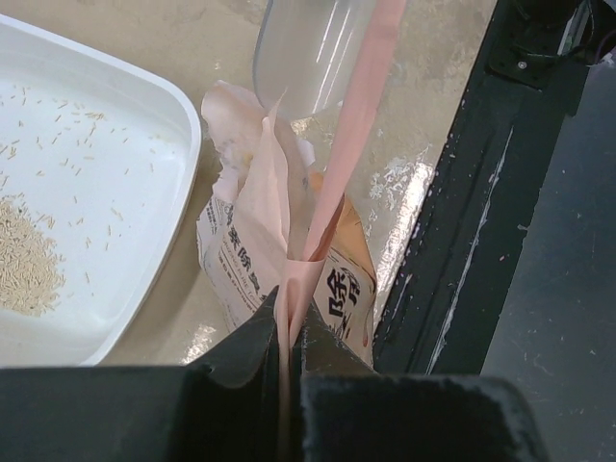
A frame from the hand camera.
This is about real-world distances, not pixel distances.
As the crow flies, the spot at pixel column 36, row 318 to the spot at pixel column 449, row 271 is 0.414 metres.
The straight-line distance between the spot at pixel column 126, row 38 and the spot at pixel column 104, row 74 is 0.103 metres.
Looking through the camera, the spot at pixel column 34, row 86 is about 0.397 metres away.
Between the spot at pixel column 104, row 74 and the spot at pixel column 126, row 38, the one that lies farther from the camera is the spot at pixel column 126, row 38.
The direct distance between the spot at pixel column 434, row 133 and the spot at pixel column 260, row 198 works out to 0.322 metres.
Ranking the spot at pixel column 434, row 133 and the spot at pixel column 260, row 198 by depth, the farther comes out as the spot at pixel column 434, row 133.
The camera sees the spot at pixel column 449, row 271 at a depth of 0.385 metres.
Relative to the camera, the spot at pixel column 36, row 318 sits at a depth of 0.362 metres.
